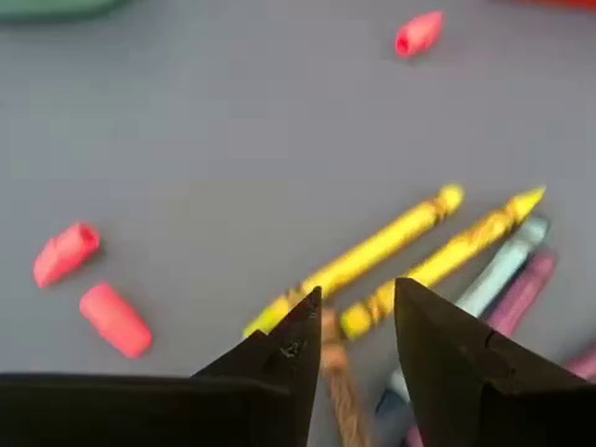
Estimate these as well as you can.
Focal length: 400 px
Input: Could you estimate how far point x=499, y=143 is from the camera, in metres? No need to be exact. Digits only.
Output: 0.16
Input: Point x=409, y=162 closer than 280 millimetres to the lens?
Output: yes
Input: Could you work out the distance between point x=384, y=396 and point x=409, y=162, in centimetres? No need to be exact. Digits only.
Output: 9
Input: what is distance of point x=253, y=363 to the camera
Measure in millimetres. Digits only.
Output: 61
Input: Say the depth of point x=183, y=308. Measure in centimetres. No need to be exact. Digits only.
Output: 14
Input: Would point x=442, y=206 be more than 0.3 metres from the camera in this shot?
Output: no
